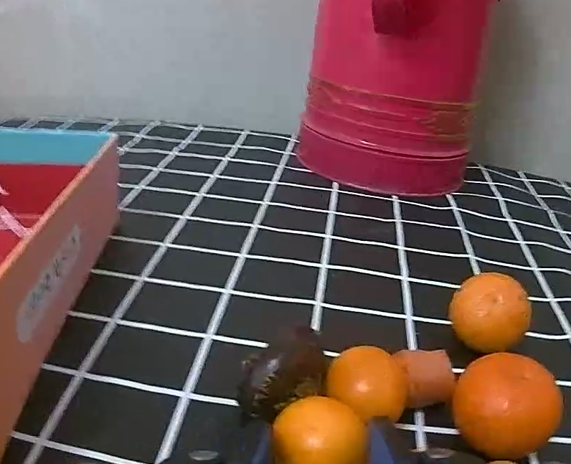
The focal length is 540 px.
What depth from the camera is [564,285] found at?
12.20 inches

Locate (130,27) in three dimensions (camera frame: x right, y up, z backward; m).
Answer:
(-0.164, 0.219, -0.520)

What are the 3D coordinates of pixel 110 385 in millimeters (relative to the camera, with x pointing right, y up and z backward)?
(-71, -59, -199)

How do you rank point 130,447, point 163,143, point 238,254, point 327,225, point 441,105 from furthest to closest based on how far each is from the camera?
point 163,143 → point 441,105 → point 327,225 → point 238,254 → point 130,447

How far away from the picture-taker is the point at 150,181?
1.290 ft

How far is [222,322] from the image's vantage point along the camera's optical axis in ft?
0.801

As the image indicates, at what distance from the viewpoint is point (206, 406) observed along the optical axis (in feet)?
0.639

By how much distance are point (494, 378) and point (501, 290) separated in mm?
65

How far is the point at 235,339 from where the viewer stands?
23.4 cm

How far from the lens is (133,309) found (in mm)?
247

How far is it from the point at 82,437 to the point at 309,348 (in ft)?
0.294

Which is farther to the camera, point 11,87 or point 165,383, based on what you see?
point 11,87

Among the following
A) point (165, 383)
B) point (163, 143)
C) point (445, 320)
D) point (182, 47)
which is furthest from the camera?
point (182, 47)

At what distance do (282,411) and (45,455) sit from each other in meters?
0.087

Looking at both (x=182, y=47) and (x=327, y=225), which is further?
(x=182, y=47)

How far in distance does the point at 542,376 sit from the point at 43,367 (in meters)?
0.200

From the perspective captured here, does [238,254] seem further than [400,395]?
Yes

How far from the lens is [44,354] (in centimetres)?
20.7

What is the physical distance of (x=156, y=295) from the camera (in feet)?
0.855

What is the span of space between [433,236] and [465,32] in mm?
159

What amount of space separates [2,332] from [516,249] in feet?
1.044

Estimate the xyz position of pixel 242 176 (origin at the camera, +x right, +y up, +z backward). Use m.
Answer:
(-0.033, 0.044, -0.412)

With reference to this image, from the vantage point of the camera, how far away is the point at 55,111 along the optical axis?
562 mm
